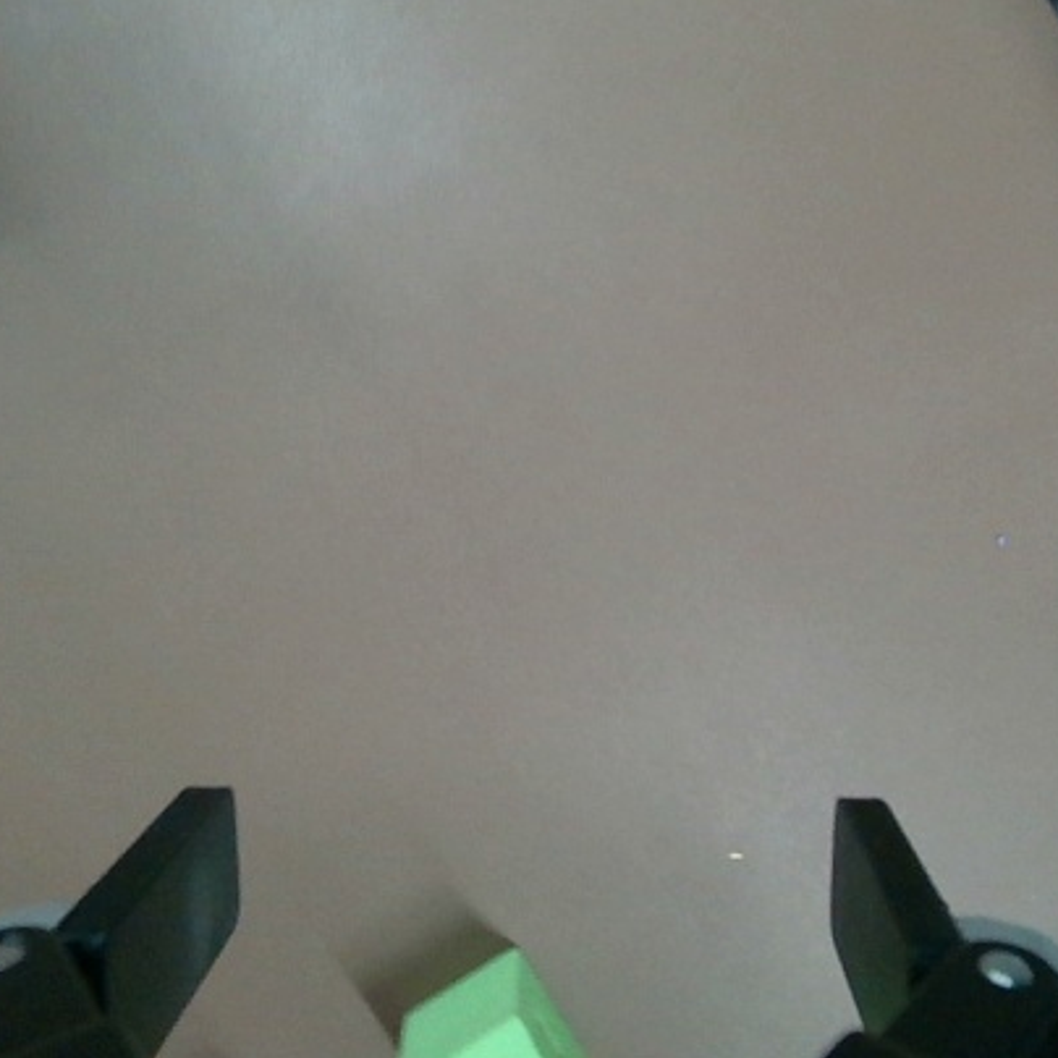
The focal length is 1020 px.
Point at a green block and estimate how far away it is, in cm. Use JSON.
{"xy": [491, 1030], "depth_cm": 40.6}
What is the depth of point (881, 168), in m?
0.483
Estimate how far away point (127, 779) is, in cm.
44.4
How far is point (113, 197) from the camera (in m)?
0.443
